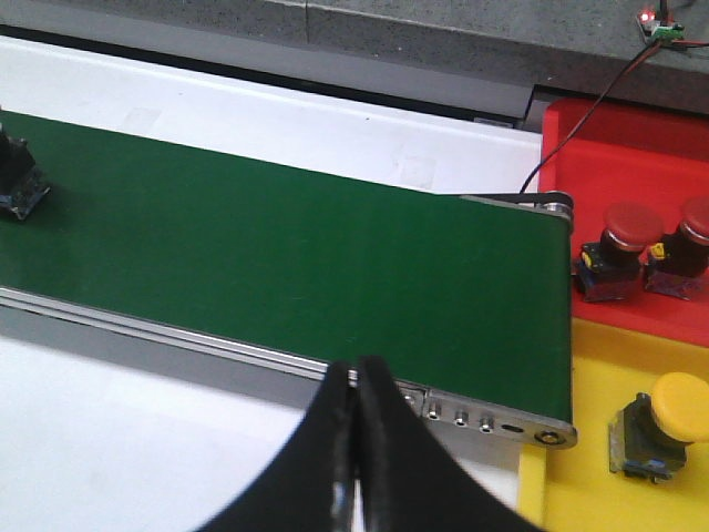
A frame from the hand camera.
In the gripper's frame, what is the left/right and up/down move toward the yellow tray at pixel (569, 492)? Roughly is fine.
13 cm right; 18 cm down
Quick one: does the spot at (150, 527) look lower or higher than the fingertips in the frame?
lower
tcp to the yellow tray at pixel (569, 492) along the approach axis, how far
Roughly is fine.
approximately 16 cm
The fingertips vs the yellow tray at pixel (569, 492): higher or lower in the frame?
higher
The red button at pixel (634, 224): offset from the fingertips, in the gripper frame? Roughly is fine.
18 cm right; 4 cm down; 25 cm forward
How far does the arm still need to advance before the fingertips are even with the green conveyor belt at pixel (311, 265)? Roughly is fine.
approximately 22 cm
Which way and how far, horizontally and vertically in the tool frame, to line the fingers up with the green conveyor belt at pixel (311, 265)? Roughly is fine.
3 cm left; 6 cm down
